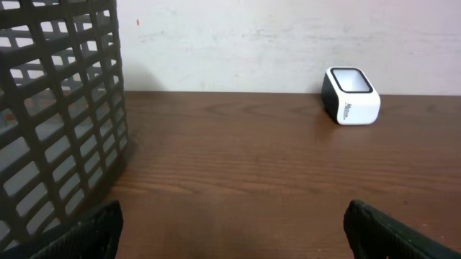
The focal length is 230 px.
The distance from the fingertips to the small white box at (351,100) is 0.444 m.
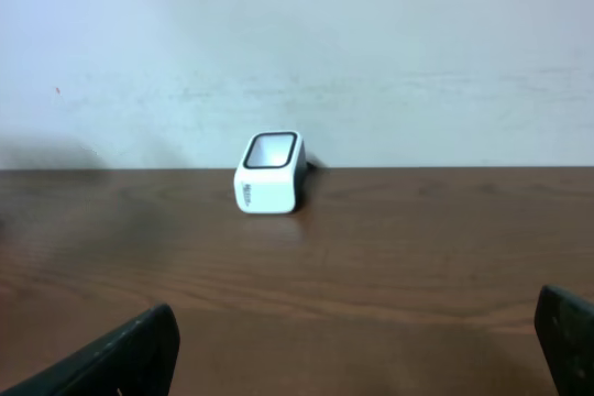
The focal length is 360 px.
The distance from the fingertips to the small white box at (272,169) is 0.424 m.
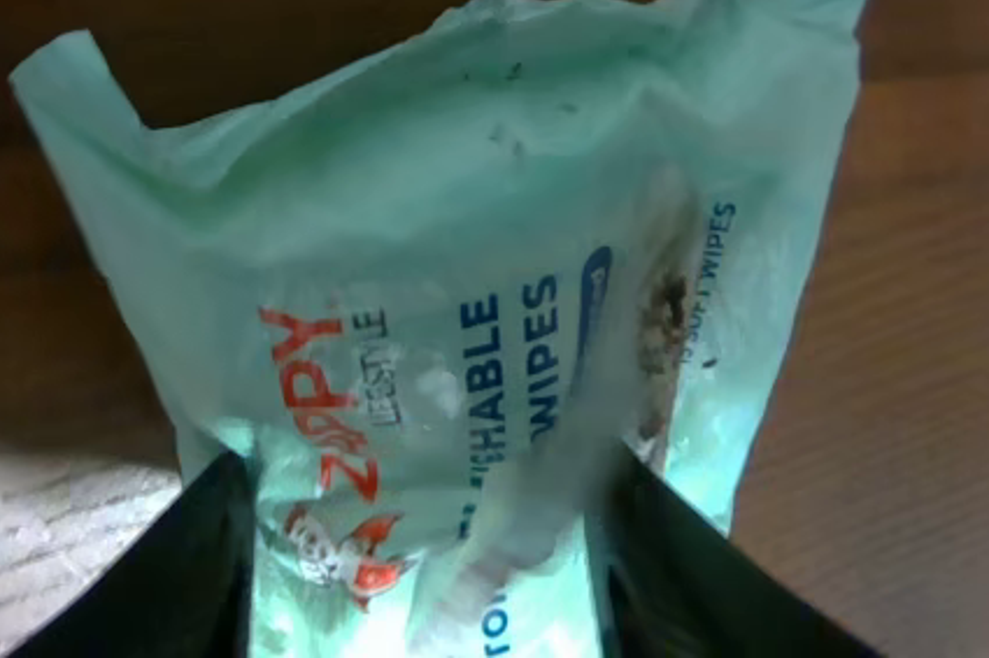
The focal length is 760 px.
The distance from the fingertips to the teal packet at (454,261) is 0.035 m.
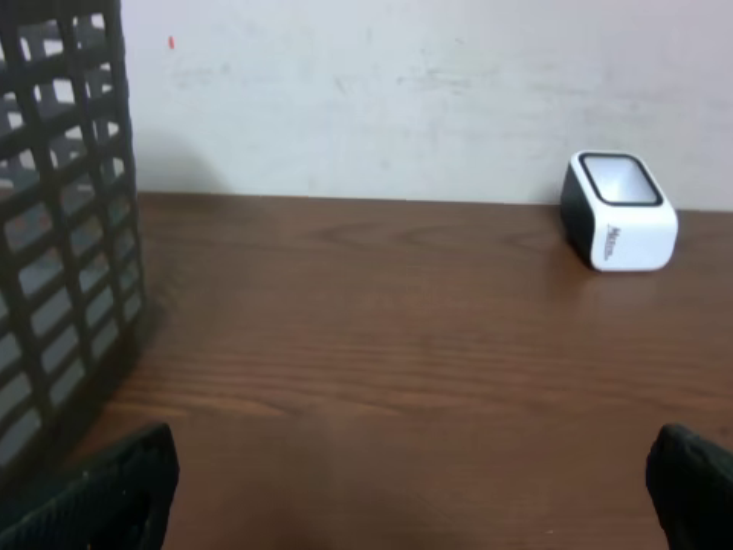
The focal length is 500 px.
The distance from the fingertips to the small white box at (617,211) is 0.444 m.
